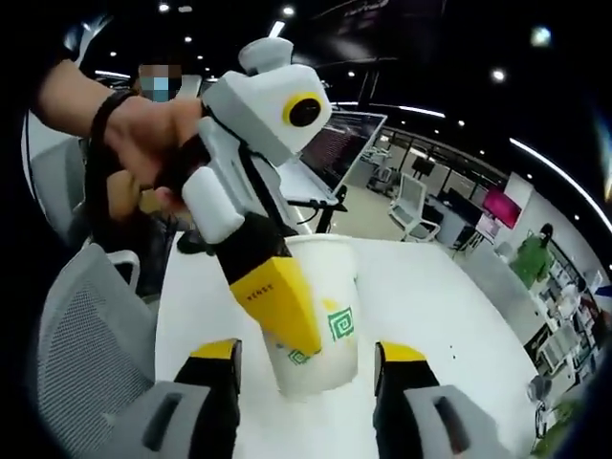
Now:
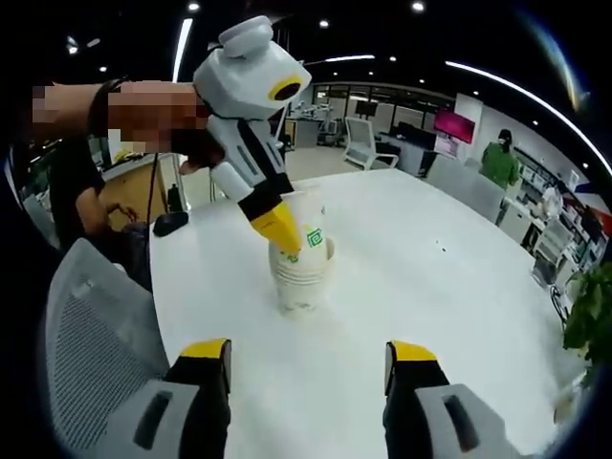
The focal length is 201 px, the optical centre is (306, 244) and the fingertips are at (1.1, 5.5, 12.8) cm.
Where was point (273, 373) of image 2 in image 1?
[266, 444]
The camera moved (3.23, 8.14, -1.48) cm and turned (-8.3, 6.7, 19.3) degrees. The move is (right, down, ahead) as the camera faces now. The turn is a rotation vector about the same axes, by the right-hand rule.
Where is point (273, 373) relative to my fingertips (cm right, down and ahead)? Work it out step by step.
In image 1: (266, 444)
Lens distortion: too large to triangulate
Estimated depth: about 20.1 cm
Right of the camera: about -3.9 cm
Down from the camera: about 15.4 cm
Offset = (right, down, depth) - fingertips = (-3.9, 15.4, 20.1) - (1.1, 5.5, 12.8) = (-5.0, 9.9, 7.3) cm
Would the fingertips close on that exact spot? no
